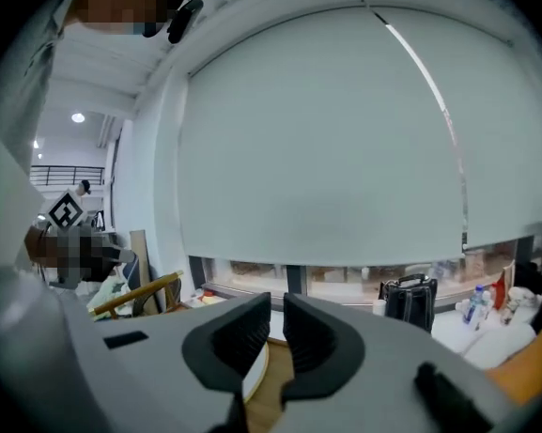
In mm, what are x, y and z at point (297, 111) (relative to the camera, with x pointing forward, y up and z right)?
(603, 518, 123)

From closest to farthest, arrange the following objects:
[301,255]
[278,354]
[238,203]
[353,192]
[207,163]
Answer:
[278,354] → [353,192] → [301,255] → [238,203] → [207,163]

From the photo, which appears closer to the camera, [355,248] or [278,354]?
[278,354]

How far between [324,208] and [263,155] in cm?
40.2

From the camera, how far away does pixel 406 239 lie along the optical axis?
42.4cm

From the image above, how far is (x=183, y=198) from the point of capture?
1.023m

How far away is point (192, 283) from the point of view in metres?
1.084

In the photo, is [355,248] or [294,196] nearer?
[355,248]

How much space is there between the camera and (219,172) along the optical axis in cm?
83.2

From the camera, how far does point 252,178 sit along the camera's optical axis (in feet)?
2.381

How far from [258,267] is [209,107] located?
4.254 ft

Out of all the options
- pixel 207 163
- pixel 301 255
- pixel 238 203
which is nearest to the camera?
pixel 301 255

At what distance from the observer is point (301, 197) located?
2.018 ft

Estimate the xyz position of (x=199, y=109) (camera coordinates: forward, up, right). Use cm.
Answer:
(94.2, 87.2, -58.4)

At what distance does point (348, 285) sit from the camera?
800 millimetres

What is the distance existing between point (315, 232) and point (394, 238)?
33.2 centimetres

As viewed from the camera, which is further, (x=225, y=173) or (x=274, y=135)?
(x=225, y=173)

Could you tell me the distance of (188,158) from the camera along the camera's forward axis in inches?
38.92

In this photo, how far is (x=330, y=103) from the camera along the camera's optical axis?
1.743ft

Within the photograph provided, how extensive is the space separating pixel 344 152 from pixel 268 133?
387 mm

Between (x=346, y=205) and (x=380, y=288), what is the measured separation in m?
0.422

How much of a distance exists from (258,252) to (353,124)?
2.480ft

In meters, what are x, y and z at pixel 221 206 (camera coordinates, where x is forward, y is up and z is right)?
(0.834, 0.064, -0.301)
